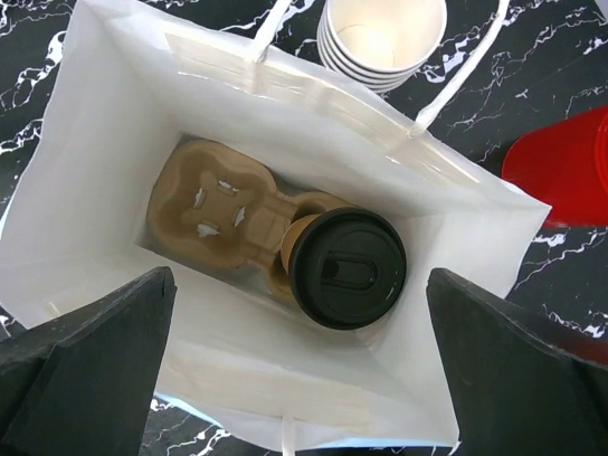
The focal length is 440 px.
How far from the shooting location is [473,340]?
4.33 inches

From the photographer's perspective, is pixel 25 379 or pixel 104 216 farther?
pixel 104 216

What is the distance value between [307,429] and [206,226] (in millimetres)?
271

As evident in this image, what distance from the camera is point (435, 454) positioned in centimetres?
44.8

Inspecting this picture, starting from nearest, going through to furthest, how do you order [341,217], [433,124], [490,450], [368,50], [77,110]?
[490,450]
[77,110]
[341,217]
[368,50]
[433,124]

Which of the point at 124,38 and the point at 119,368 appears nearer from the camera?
the point at 119,368

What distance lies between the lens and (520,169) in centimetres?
43.0

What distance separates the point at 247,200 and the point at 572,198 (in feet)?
0.949

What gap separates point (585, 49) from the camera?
47.2 centimetres

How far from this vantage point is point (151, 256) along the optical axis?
36.4 centimetres

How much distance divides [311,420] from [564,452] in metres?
0.130

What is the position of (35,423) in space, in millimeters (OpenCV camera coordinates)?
(-45, 33, 74)

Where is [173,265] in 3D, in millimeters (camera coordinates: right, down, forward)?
(-108, 31, 364)

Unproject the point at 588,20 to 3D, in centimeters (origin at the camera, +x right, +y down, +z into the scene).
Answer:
(31.5, -23.0, 47.3)

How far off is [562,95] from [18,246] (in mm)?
517

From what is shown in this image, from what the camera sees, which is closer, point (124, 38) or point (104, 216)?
point (124, 38)

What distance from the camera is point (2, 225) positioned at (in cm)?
16.3

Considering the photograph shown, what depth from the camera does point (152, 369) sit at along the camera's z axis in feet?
0.421

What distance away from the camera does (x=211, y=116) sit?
0.298 m

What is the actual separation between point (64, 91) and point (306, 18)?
1.088ft

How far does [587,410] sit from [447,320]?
63 mm

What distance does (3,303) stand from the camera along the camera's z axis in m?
0.162

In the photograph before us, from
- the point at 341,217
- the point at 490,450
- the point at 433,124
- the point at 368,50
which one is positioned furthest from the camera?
the point at 433,124
